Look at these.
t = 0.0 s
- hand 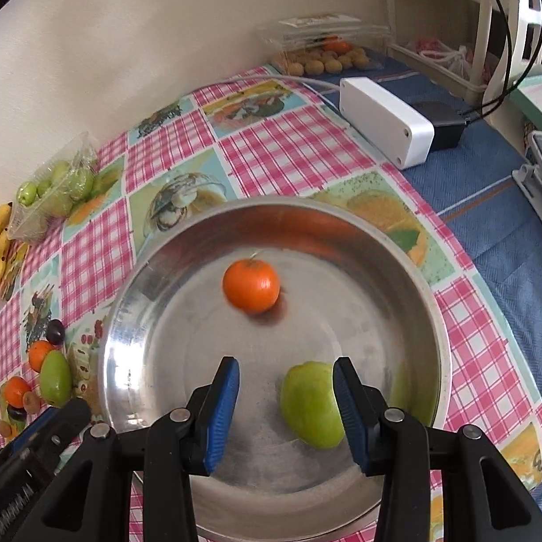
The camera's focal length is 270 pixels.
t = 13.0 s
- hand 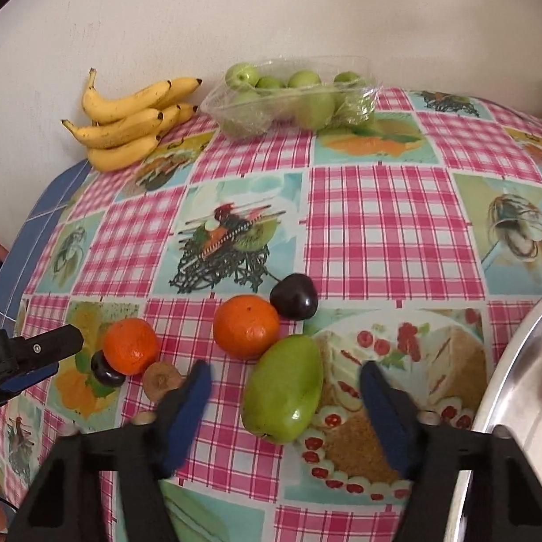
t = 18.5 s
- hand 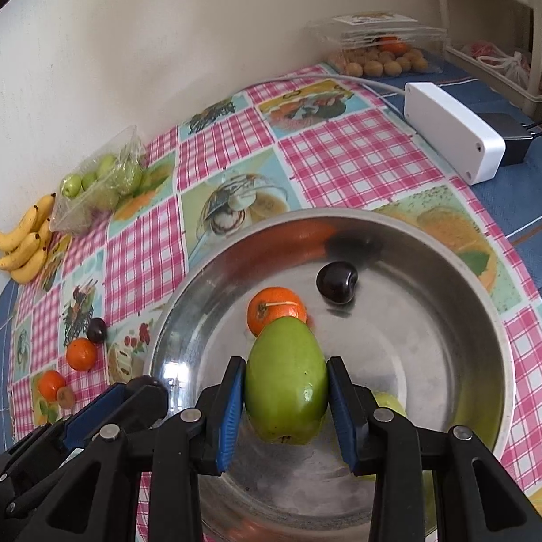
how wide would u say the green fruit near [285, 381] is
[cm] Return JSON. {"estimate_cm": 3.3}
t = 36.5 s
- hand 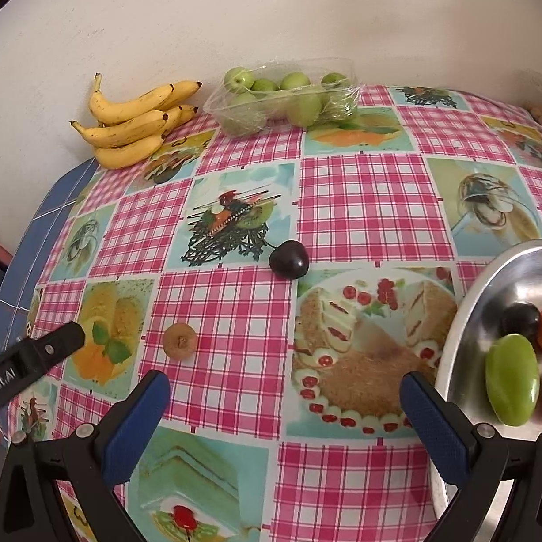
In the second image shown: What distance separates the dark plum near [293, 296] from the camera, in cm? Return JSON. {"estimate_cm": 14.7}
